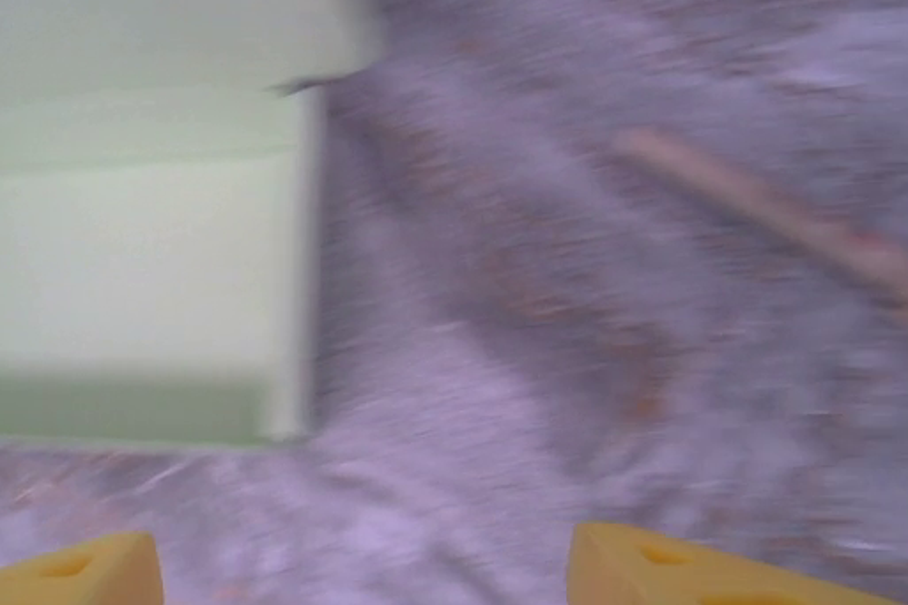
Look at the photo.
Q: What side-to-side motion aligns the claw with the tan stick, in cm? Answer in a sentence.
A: My estimate is 14.5 cm to the right.
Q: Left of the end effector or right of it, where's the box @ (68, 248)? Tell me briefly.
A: Left.
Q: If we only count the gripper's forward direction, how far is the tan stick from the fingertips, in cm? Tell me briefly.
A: Around 11.1 cm forward.
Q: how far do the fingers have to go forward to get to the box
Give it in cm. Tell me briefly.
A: 16.5 cm or so.
